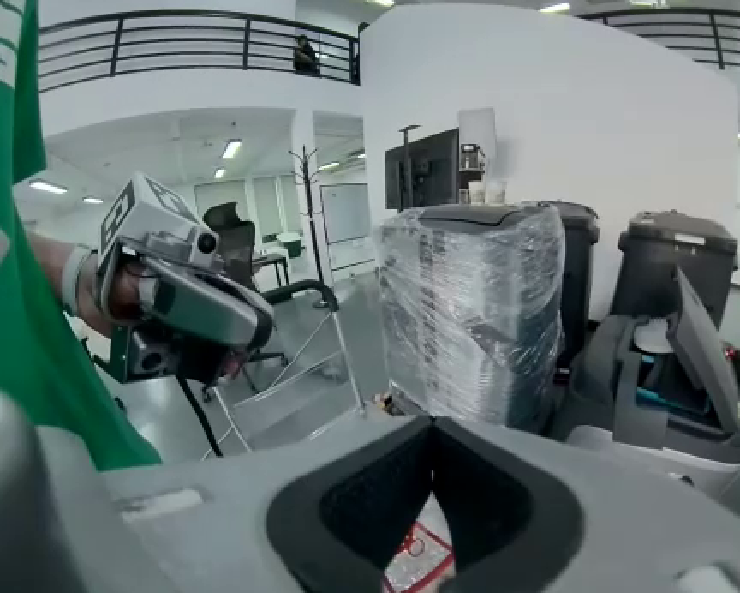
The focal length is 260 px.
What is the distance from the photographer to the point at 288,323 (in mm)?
2749

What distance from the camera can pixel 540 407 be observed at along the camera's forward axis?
0.879 meters

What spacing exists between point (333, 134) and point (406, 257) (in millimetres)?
4673

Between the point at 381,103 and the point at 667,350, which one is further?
the point at 381,103

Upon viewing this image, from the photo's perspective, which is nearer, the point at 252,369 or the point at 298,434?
the point at 298,434

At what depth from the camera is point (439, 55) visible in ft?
6.563

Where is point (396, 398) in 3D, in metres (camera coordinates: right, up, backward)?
(0.115, -0.489, -1.199)

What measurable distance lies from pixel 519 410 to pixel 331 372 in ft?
2.420

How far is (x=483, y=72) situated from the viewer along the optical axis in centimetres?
171.0

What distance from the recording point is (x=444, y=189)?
6.849ft

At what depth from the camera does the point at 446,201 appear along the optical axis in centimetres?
211.3

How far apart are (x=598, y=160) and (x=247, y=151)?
5.999 m

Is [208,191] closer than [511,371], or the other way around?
[511,371]

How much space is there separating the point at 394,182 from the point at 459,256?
7.512 ft

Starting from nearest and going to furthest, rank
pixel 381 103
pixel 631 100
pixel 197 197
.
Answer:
pixel 631 100 < pixel 381 103 < pixel 197 197

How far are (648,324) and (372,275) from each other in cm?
367.6

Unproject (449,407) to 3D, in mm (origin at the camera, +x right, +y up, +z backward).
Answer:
(281, -414, -886)

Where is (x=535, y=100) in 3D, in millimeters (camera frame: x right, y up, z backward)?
(1216, 1577, -1458)

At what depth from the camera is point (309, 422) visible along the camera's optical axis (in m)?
1.413

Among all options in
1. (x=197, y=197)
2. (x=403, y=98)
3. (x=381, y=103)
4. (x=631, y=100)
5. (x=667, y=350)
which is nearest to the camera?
(x=667, y=350)

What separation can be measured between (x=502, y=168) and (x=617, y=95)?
1.091 m

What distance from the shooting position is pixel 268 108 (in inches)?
107.26

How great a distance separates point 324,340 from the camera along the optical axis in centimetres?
231.5
